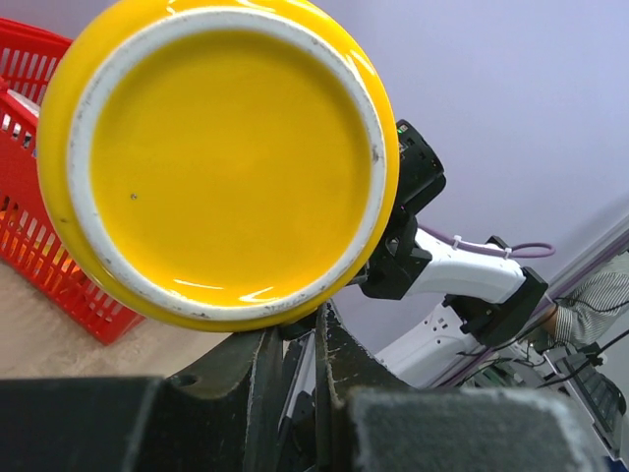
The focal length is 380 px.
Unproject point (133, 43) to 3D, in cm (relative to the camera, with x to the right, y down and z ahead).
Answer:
(-3.5, -3.6, 7.0)

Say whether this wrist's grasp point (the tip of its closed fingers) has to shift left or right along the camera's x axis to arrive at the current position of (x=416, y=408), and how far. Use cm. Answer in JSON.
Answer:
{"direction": "right", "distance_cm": 1.6}

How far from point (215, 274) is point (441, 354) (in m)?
0.50

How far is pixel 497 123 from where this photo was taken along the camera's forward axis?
2.283 feet

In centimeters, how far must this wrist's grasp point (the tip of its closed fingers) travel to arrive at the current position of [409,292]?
26.1

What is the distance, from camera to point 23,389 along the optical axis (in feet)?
0.11

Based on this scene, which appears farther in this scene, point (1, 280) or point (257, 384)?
point (1, 280)

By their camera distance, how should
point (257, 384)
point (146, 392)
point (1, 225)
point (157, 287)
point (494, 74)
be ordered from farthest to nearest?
point (494, 74) > point (1, 225) > point (157, 287) > point (257, 384) > point (146, 392)

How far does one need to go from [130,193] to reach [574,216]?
831mm

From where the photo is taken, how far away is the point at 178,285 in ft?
0.30

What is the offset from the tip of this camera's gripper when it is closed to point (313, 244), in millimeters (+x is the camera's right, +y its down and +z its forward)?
(6, -23, -53)

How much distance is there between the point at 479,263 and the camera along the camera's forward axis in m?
0.43

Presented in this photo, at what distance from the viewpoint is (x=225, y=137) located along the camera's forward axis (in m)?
0.08

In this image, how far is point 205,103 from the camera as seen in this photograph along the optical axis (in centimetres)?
7.9

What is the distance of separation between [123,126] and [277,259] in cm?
4.4

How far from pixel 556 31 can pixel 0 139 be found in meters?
0.83

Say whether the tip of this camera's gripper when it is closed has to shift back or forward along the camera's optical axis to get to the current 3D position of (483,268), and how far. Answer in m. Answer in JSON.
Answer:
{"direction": "forward", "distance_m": 0.281}

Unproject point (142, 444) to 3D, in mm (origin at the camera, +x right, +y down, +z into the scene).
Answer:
(-14, 16, 30)

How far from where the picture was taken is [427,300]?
2.761ft

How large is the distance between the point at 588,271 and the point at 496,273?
0.42m

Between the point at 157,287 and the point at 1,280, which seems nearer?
the point at 157,287

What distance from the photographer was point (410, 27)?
669 millimetres

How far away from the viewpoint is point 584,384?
2.102ft

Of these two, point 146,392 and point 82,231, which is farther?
point 82,231

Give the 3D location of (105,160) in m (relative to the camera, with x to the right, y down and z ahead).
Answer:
(-0.045, -0.016, 0.080)

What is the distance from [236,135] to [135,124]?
0.067 feet

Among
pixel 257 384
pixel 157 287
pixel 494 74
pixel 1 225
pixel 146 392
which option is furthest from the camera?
pixel 494 74
